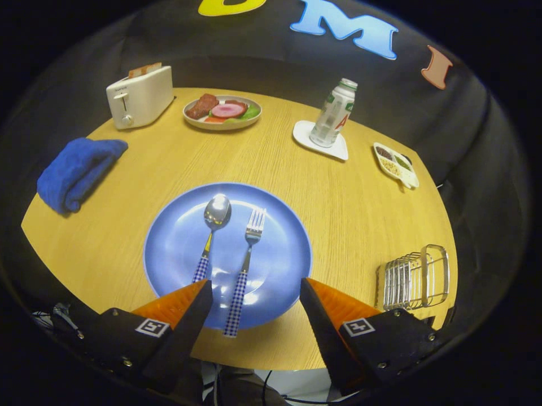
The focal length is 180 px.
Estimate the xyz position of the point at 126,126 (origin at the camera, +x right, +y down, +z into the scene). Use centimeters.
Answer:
(-37.1, -23.9, 33.0)

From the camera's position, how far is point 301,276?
0.667 feet

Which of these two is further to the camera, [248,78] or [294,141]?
[248,78]

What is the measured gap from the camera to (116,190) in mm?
242

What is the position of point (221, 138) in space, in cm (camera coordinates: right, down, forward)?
(-10.4, -15.9, 36.6)

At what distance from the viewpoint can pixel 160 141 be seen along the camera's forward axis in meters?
0.334

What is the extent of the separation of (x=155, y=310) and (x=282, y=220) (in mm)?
199

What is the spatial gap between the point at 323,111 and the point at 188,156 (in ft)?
0.975

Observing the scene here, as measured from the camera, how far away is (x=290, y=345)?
0.161 meters

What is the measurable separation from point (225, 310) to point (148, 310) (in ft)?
0.376

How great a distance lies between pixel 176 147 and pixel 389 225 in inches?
18.03

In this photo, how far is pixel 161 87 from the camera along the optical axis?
12.88 inches

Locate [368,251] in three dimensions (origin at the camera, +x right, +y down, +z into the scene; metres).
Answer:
(0.161, 0.089, 0.262)

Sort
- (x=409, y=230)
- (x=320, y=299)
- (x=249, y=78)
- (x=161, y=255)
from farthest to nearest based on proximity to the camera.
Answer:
(x=249, y=78), (x=409, y=230), (x=161, y=255), (x=320, y=299)

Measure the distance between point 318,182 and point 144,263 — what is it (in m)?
0.308

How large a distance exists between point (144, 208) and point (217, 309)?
19.7 centimetres

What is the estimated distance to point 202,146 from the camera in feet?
1.117

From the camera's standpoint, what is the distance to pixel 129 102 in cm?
26.9

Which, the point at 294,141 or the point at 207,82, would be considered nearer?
the point at 294,141

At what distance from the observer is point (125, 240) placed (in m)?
0.199

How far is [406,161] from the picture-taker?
0.455 m

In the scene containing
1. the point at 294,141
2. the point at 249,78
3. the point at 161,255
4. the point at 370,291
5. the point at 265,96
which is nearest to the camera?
the point at 161,255
